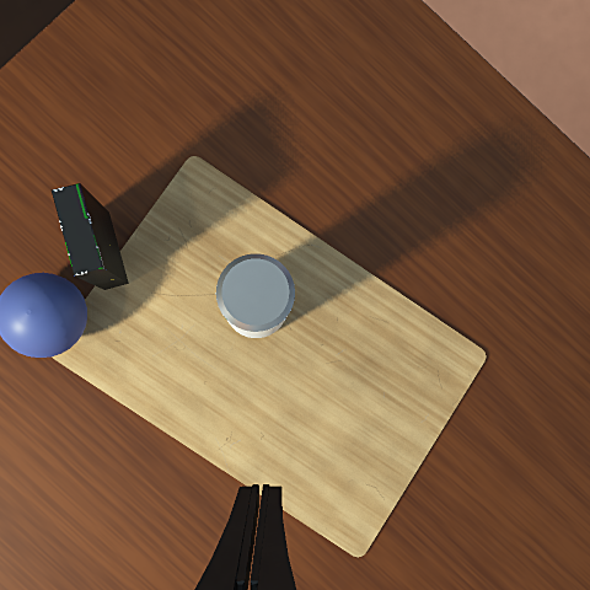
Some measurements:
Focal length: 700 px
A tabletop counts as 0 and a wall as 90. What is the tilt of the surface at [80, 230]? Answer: Roughly 0°.
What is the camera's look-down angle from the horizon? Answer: Roughly 84°.
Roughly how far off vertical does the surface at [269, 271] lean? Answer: Roughly 89°.
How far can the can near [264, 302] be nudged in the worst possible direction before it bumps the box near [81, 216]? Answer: Roughly 82 millimetres.
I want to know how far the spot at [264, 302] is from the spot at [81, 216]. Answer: Roughly 148 millimetres.
